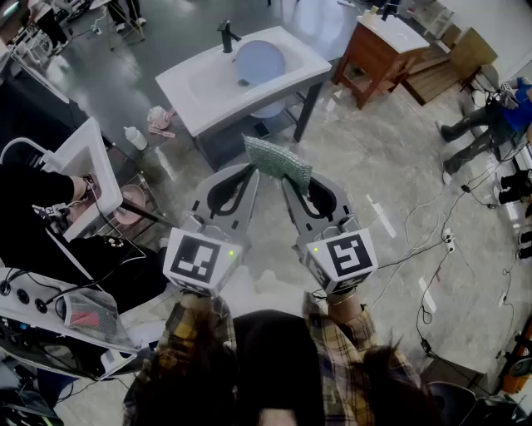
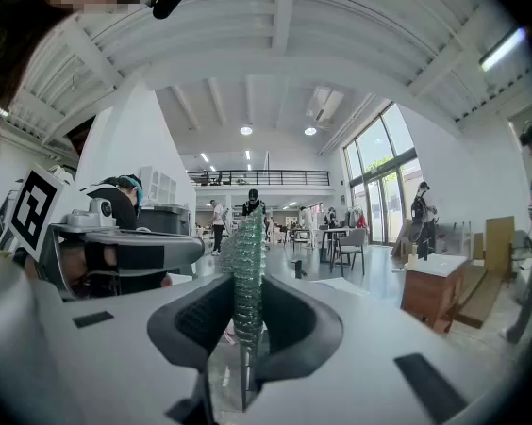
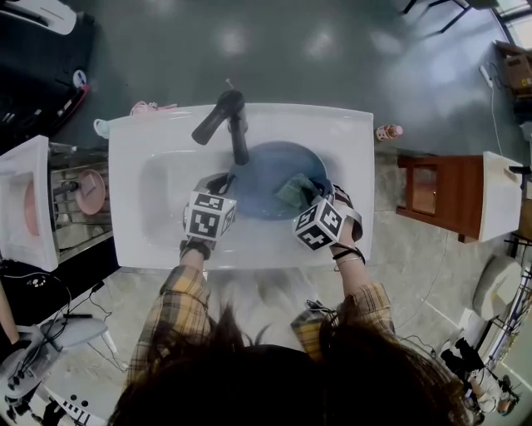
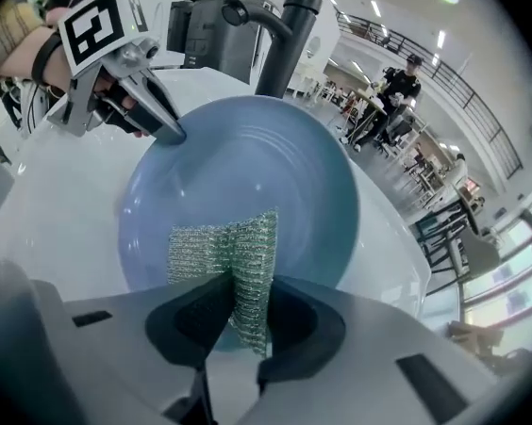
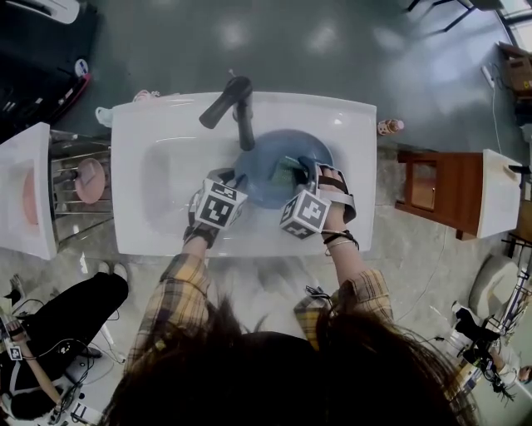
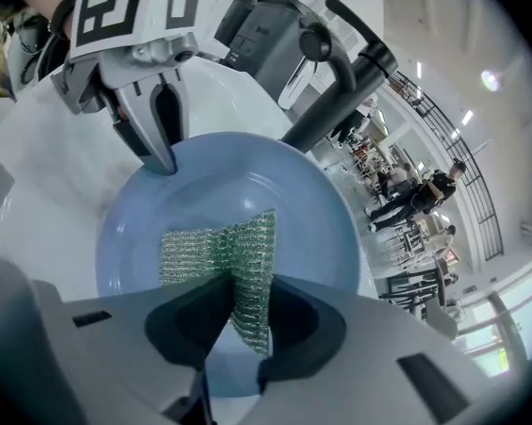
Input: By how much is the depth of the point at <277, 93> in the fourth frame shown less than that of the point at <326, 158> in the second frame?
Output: 678 cm
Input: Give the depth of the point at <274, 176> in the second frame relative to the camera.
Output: 674 cm
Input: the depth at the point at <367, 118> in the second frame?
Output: 377 cm
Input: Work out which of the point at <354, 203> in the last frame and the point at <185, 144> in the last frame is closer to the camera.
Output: The point at <185, 144> in the last frame
